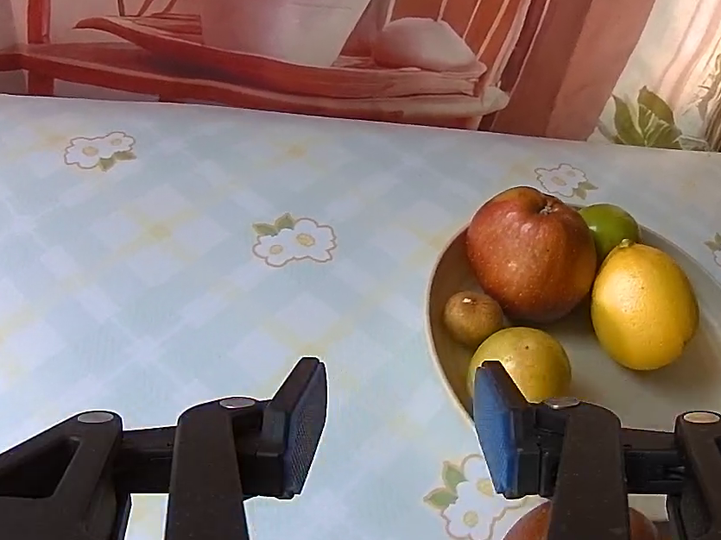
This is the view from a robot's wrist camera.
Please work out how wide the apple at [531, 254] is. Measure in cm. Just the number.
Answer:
6.3
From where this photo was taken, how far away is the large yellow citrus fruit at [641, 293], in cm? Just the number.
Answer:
27.1
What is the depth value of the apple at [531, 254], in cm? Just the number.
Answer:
27.9
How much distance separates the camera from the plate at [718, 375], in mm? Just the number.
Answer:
296
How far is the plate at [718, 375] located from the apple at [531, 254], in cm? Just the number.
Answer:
12.7
